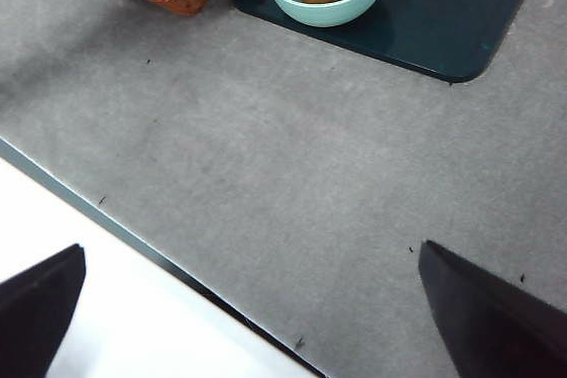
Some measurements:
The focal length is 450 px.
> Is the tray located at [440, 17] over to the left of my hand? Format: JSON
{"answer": false}
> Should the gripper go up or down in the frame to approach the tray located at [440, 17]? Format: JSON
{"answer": "up"}
